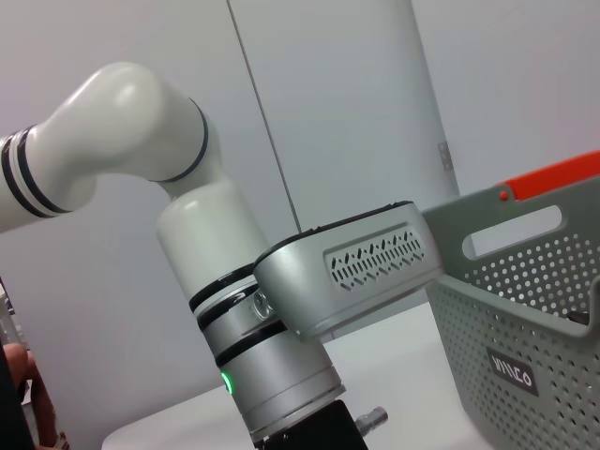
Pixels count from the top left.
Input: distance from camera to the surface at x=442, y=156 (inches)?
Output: Approximately 34.8 in
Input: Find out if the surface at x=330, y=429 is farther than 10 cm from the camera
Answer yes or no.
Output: Yes
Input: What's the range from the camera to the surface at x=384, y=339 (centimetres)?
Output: Approximately 79.1 cm
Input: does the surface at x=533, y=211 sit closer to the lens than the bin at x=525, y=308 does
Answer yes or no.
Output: No
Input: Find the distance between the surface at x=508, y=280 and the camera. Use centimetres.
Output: Approximately 57.6 cm
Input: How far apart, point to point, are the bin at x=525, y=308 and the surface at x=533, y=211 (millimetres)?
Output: Approximately 260 mm
